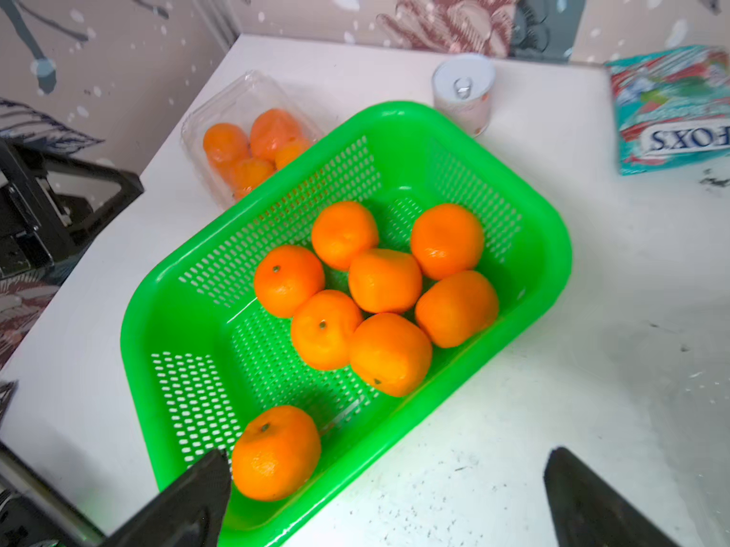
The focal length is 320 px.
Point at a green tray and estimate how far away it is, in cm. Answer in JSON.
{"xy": [129, 321], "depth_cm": 31.2}
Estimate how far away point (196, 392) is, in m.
0.32
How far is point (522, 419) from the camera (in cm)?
30.1
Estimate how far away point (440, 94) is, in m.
0.39
